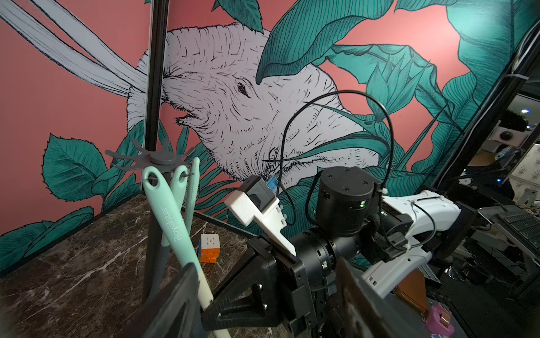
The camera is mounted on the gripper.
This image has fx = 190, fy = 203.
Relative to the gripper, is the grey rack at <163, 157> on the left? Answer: yep
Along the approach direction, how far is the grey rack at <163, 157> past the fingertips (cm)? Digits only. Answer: 13.2
